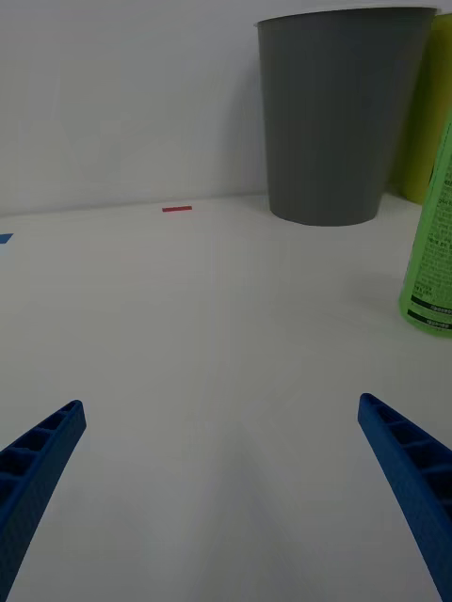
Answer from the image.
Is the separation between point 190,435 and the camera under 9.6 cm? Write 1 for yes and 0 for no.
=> 0
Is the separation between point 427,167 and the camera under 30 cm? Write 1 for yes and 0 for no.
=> 0
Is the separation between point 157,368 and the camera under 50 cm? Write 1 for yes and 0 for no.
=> 1
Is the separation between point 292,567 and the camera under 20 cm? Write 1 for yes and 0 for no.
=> 1
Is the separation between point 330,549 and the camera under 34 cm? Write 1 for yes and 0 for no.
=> 1
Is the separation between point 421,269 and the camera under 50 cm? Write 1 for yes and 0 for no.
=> 1
